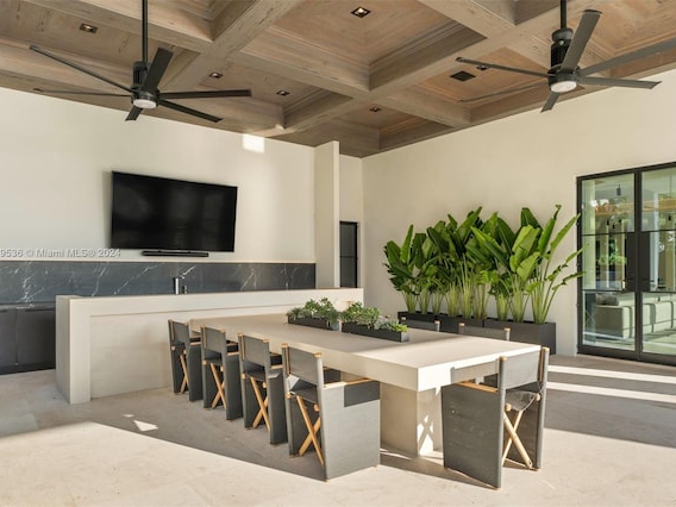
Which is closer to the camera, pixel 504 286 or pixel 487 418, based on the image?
pixel 487 418

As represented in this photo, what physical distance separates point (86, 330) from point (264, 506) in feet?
9.20

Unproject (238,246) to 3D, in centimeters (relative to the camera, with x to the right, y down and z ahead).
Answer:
(-153, -10, 762)

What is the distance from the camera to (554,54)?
12.3 feet

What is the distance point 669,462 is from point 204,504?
266 cm

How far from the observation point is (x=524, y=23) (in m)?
4.40

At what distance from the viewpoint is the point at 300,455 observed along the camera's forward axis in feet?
9.82

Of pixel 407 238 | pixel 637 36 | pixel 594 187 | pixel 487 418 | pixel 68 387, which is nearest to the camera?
pixel 487 418

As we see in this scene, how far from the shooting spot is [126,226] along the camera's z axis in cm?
646

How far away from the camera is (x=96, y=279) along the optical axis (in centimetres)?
630

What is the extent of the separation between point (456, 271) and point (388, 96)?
2755 millimetres

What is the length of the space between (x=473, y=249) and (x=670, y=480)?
4383mm

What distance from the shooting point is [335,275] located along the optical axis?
763 cm

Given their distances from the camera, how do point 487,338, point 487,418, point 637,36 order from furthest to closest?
point 637,36 > point 487,338 > point 487,418

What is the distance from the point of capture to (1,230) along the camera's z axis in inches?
226

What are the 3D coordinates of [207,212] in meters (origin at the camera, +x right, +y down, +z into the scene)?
(-1.88, -0.59, 7.17)

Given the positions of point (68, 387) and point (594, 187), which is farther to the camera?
point (594, 187)

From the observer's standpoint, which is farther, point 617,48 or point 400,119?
point 400,119

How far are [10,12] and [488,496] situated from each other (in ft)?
18.5

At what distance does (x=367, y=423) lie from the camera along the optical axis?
278 centimetres

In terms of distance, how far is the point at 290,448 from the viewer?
9.79 ft

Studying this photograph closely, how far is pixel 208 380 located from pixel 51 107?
4263mm

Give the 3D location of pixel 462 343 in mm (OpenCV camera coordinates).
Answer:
(785, 566, 3089)
